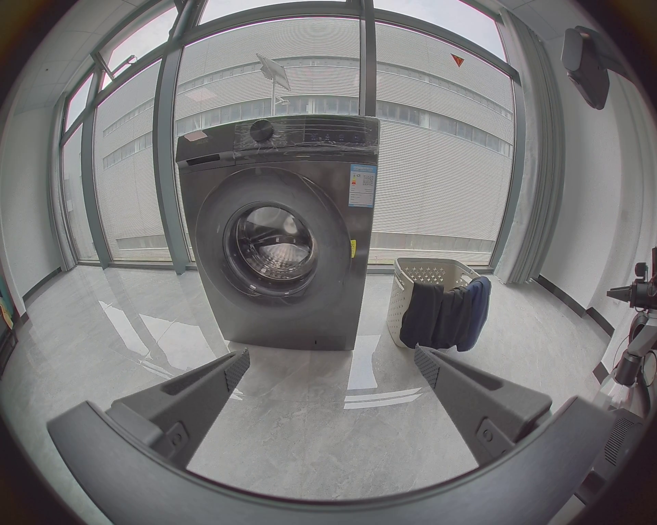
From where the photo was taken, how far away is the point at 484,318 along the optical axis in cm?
56.9

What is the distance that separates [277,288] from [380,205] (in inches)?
38.30

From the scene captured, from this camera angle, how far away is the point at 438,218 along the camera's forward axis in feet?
4.151

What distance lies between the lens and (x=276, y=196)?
0.451 m

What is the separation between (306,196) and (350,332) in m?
0.515

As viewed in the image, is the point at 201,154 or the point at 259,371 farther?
the point at 259,371

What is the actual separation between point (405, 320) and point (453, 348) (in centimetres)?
38.4

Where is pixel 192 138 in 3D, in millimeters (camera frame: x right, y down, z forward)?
(-386, -354, 364)

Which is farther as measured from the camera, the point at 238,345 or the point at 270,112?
the point at 270,112

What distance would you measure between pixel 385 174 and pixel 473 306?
97.7 centimetres

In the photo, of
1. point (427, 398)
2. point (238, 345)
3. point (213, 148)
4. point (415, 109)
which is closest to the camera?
point (213, 148)

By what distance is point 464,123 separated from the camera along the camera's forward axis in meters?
0.915

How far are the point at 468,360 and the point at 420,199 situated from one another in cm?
109.2

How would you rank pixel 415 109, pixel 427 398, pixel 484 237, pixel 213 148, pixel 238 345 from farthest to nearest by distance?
pixel 484 237, pixel 415 109, pixel 238 345, pixel 427 398, pixel 213 148

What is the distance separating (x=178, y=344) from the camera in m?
0.658

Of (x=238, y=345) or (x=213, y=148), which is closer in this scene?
(x=213, y=148)

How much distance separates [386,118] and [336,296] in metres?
1.193

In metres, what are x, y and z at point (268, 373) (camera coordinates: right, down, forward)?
(-0.232, 0.436, 0.609)

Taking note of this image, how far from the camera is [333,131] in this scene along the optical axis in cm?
37.0

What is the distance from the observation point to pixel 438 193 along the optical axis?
1.179 meters

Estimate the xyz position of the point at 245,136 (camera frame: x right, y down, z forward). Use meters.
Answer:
(-0.209, -0.321, 0.370)

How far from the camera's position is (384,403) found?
19.96 inches

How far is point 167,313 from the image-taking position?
0.833 metres
